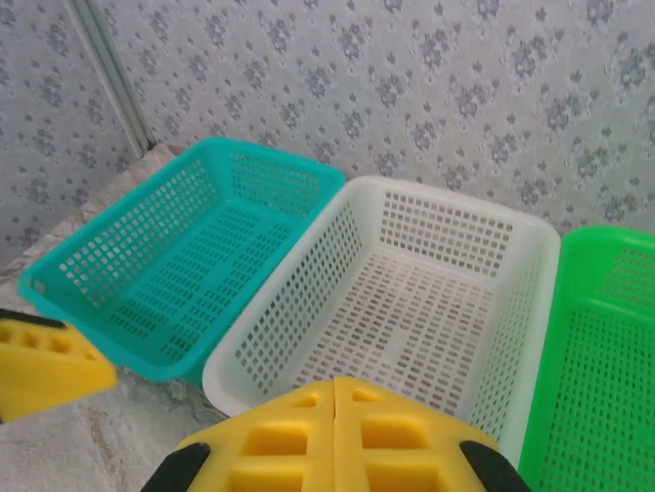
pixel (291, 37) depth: 58.8 centimeters
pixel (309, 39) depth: 57.9 centimeters
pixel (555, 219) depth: 61.9 centimeters
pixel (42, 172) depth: 70.0 centimeters
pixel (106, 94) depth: 77.5 centimeters
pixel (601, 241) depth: 45.2 centimeters
